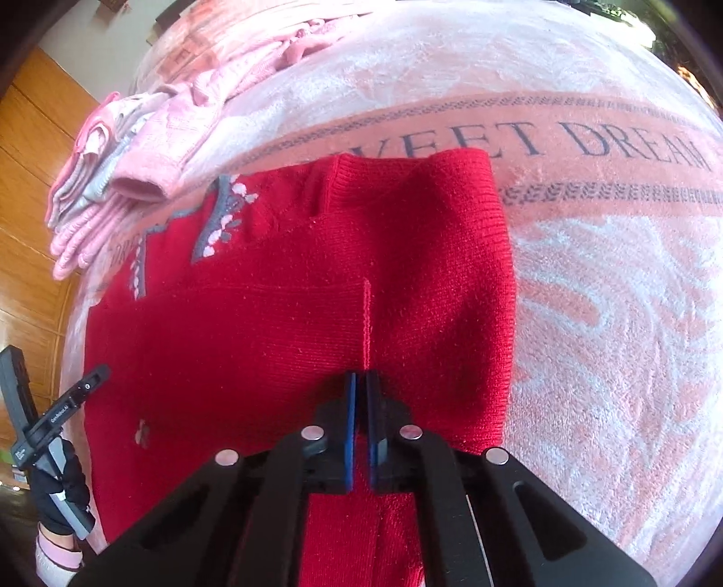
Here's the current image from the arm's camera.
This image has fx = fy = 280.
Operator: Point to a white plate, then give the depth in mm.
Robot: This photo doesn't show any white plate.
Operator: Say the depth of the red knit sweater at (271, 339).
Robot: around 125 millimeters
